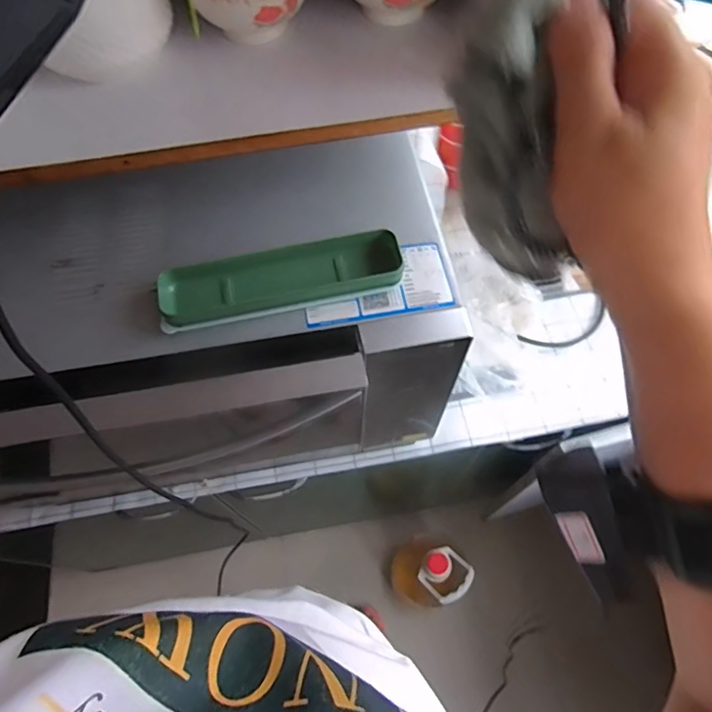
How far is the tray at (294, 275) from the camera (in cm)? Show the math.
Opposite edges: (157, 304), (402, 257)
Physical size ≈ 20.8 cm
Apparent size = sqrt((402 - 157)^2 + (304 - 257)^2) = 249 px
Focal length ≈ 520 px
Depth = focal length * physical size / apparent size = 520 * 20.8 / 249 = 43.4 cm
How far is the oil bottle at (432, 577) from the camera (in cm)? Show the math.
Opposite edges: (389, 573), (474, 573)
Physical size ≈ 18.7 cm
Apparent size = 474 - 389 = 85 px
Depth = focal length * physical size / apparent size = 520 * 18.7 / 85 = 114.4 cm
